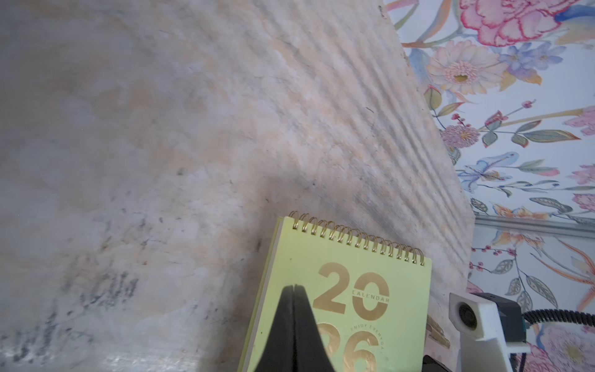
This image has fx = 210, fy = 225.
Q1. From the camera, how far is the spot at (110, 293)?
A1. About 13.4 centimetres.

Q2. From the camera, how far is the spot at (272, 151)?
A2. About 21.7 centimetres.

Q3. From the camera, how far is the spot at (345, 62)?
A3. About 29.3 centimetres.

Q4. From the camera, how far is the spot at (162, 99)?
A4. About 15.5 centimetres.

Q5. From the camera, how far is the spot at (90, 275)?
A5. About 12.8 centimetres.

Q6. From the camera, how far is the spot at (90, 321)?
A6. About 12.8 centimetres.

